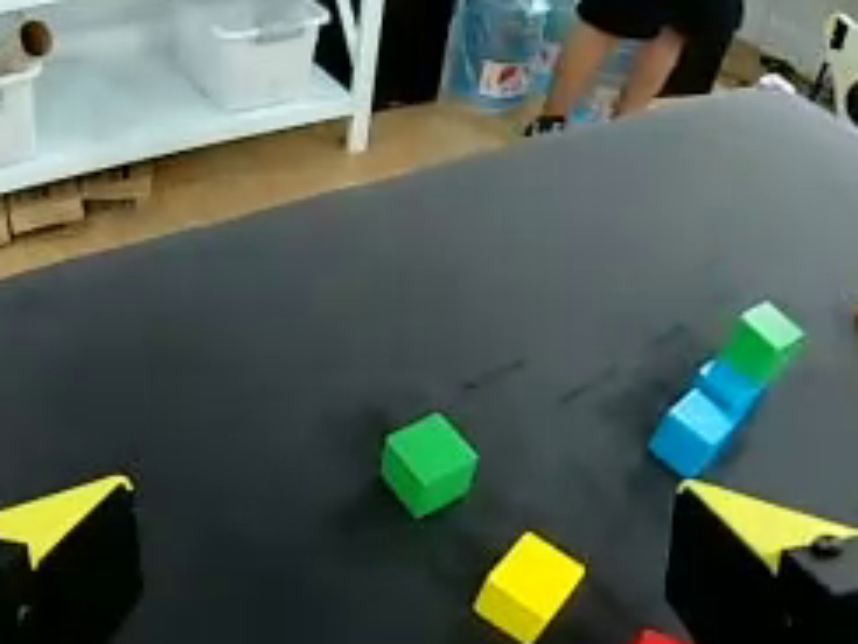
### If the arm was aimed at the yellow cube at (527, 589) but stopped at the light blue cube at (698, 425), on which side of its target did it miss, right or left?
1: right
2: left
1: right

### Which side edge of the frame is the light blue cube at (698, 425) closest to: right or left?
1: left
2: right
2: right

